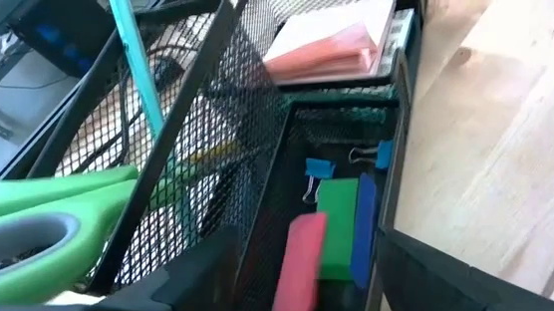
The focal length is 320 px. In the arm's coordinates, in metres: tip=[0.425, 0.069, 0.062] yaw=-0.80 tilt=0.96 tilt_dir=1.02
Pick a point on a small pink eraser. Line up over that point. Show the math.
Small pink eraser: pixel (297, 289)
Where the gripper would land: (331, 273)
Gap right in the image ~ -0.015 m
Gap up in the image ~ -0.006 m
Image right, in the arm's axes = (cos(yaw), sin(yaw)) = (cos(-0.80), sin(-0.80)) = (0.697, -0.717)
Image up, in the arm's axes = (-sin(yaw), cos(yaw)) = (0.717, 0.697)
Move = gap right * image right + gap up * image up = -0.015 * (0.697, -0.717) + (-0.006) * (0.717, 0.697) = (-0.015, 0.007) m
Target = tip + move = (0.425, 0.069) + (-0.015, 0.007) = (0.410, 0.076) m
Distance to move = sqrt((-0.015)**2 + 0.007**2) = 0.017 m
Lined up already (within 0.02 m)? 0.017 < 0.02, so yes
